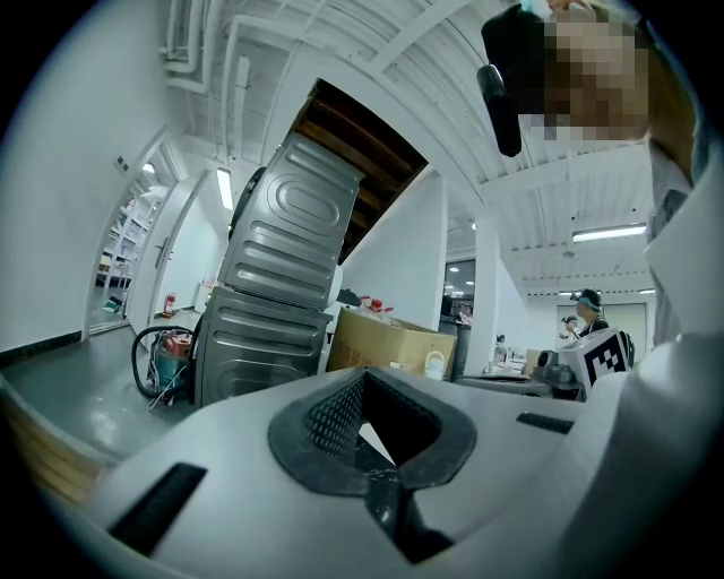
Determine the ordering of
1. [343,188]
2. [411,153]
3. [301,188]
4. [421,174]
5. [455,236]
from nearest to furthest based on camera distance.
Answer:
[301,188] < [343,188] < [411,153] < [421,174] < [455,236]

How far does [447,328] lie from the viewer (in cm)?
152.3

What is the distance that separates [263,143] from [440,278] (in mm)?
2299

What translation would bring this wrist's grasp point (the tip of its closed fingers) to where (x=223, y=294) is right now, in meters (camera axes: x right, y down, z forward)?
(-0.534, -0.025, 0.436)

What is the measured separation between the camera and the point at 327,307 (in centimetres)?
82.3

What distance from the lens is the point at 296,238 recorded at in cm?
71.8

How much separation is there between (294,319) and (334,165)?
0.835 meters

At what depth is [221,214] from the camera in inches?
116.31

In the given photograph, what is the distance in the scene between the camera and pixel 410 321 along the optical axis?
54.63 inches

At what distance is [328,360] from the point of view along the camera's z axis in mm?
1121

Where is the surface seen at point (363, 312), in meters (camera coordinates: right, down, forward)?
(0.009, 0.148, 0.974)

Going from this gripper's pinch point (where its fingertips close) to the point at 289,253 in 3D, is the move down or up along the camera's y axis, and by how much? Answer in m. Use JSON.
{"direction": "up", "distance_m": 0.196}

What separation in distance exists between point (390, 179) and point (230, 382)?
2142 millimetres

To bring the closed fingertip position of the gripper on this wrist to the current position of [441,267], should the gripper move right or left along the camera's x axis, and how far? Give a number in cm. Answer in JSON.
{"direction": "right", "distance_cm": 65.0}

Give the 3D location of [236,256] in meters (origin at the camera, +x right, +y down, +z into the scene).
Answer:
(-0.488, -0.121, 0.576)

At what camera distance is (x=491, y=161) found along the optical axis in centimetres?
133.3

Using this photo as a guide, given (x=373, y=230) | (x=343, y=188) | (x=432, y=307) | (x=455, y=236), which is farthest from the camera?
(x=455, y=236)

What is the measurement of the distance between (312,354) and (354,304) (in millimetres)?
925

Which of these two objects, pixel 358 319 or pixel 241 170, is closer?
pixel 358 319

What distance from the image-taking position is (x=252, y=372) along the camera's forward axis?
1.938ft

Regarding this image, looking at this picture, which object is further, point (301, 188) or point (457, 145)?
point (457, 145)

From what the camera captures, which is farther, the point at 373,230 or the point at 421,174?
the point at 373,230

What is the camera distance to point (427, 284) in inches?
53.38

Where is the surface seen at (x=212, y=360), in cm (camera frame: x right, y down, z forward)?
(-57.8, 28.3, 50.4)

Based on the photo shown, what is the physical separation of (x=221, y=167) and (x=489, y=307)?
3.838m

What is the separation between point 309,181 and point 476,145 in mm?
1741

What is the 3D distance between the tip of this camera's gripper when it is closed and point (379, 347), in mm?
710
